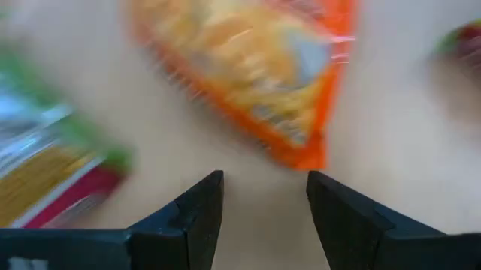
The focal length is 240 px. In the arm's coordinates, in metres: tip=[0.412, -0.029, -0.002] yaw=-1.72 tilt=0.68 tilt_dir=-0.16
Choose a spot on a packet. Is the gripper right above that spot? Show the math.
Packet: pixel (248, 71)
Going straight down, the gripper lands at: (265, 179)
Gap right in the picture ≈ -0.007 m
Gap up in the picture ≈ 0.040 m
Picture right, in the arm's axes = (cos(yaw), sin(yaw)) = (cos(-1.72), sin(-1.72)) = (-0.149, -0.989)
Picture up, in the arm's axes = (-sin(yaw), cos(yaw)) = (0.989, -0.149)
Move = gap right × picture right + gap up × picture up = -0.007 × (-0.149, -0.989) + 0.040 × (0.989, -0.149) = (0.041, 0.001) m
Target = tip + move = (0.412, -0.029) + (0.041, 0.001) = (0.453, -0.028) m
Length of the move = √(0.041² + 0.001²) = 0.041 m
Lined up (within 0.02 m)? 0.041 ≥ 0.02, so no
